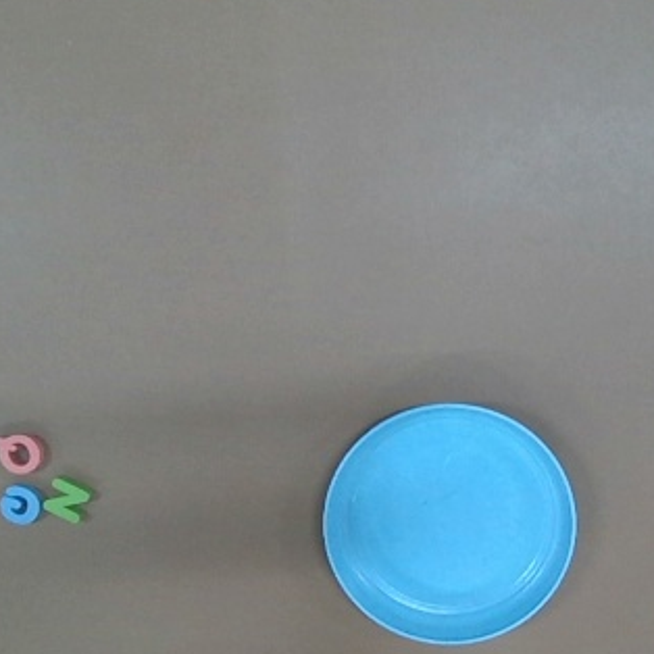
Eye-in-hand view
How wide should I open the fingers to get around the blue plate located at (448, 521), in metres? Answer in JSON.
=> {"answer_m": 0.199}
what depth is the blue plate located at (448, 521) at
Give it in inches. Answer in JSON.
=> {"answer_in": 25.5}
